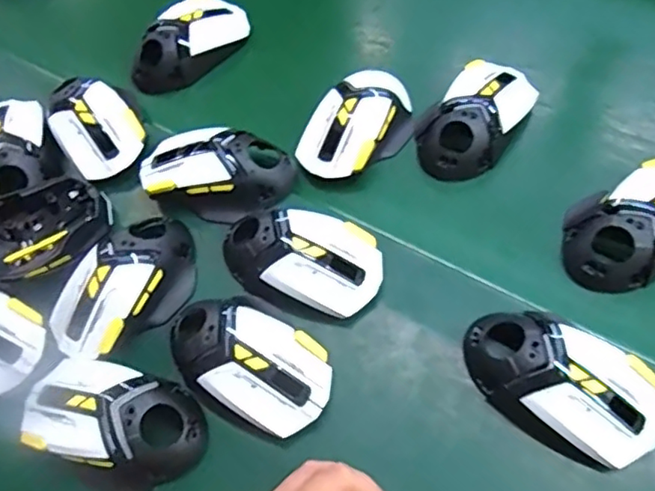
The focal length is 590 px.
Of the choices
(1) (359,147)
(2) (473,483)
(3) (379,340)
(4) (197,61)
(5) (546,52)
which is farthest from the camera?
(5) (546,52)

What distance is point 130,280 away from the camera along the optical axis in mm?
407

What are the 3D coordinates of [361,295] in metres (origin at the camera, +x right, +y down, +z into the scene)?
(0.023, 0.034, 0.405)

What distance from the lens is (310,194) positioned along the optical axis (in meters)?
0.470

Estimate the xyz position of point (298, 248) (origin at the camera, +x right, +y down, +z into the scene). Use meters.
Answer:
(-0.020, 0.002, 0.406)

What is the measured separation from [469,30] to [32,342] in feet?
1.671

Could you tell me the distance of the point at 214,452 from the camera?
38.2 centimetres

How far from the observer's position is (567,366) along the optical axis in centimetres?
35.2

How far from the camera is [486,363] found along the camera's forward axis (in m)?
0.378

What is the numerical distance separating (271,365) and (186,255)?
0.121 meters

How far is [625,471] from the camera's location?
13.96 inches

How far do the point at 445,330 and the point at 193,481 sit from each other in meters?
0.192

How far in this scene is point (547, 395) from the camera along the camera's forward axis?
34.9cm

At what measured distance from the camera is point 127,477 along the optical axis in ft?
1.226

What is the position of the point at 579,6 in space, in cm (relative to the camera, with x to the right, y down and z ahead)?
(25.0, -23.8, 59.1)

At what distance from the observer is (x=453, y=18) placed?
62.8 centimetres

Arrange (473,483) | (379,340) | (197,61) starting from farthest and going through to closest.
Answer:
(197,61) → (379,340) → (473,483)

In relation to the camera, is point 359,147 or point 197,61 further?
point 197,61

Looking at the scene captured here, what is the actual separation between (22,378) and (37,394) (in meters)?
0.022

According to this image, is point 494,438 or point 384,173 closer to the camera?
point 494,438

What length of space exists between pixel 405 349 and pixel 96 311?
0.694 feet

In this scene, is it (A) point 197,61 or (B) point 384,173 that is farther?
(A) point 197,61

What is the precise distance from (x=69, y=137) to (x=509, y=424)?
393 mm
